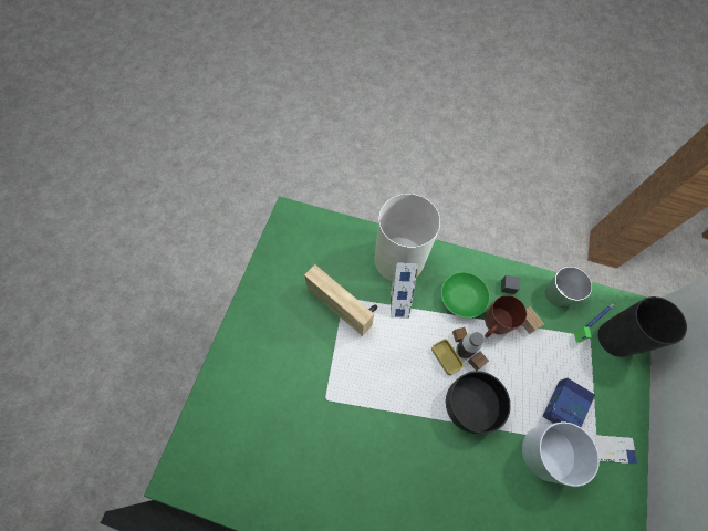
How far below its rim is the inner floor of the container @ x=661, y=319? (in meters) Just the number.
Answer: 0.16
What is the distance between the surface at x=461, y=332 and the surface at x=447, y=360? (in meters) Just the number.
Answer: 0.08
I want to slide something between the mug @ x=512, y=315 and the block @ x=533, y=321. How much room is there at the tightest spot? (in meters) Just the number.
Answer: 0.01
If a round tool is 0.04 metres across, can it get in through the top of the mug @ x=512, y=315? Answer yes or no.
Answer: yes
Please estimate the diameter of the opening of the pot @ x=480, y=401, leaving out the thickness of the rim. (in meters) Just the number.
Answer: 0.13
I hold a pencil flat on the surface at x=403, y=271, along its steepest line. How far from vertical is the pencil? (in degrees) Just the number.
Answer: 26
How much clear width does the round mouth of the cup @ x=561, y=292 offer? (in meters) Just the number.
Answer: 0.09
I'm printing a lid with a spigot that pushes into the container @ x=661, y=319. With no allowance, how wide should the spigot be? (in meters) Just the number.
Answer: 0.10
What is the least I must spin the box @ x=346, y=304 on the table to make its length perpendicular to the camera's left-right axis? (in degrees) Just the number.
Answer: 50
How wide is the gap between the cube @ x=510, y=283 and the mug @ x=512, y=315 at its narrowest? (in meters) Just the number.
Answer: 0.04
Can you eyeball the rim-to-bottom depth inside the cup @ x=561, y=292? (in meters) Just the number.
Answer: 0.08
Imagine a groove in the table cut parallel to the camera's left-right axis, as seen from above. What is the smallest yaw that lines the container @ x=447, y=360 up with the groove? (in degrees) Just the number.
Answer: 60
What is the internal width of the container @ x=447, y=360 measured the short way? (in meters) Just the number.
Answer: 0.04
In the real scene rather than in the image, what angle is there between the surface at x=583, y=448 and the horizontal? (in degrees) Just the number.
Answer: 89
